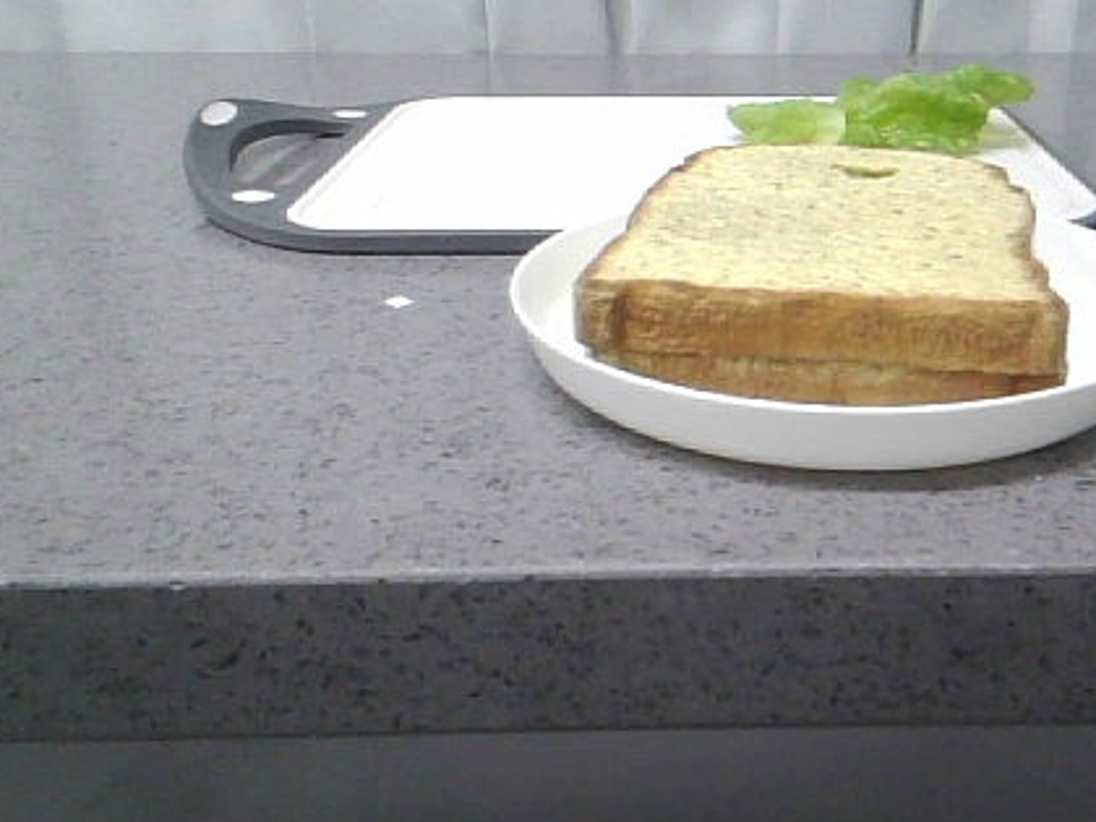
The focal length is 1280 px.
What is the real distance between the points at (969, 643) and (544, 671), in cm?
8.9
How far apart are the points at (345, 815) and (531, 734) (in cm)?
5.0
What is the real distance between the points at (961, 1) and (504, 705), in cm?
68.6
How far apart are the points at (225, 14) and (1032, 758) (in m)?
0.760
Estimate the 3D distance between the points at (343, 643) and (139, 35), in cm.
71.5
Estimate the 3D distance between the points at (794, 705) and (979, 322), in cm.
9.5
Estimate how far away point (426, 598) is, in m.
0.262
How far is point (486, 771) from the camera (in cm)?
30.3
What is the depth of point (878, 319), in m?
0.295
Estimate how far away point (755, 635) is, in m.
0.268
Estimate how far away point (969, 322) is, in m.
0.291
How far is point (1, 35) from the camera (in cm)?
83.5
